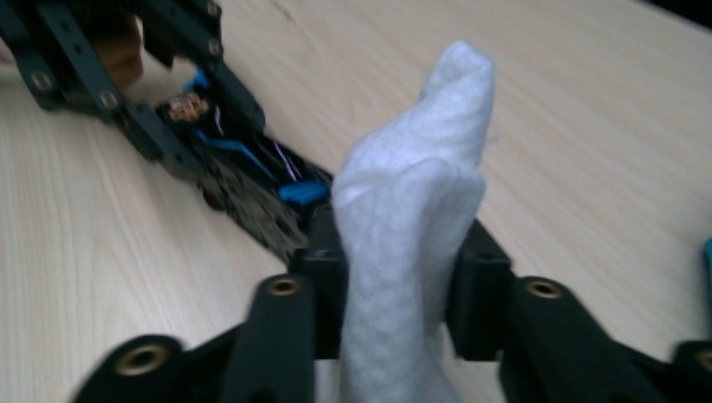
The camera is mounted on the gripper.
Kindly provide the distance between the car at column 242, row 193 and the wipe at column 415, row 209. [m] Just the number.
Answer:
0.115
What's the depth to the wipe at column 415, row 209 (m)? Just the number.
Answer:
0.072
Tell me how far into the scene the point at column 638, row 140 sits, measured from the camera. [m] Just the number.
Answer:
0.252
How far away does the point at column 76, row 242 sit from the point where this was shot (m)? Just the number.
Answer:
0.190
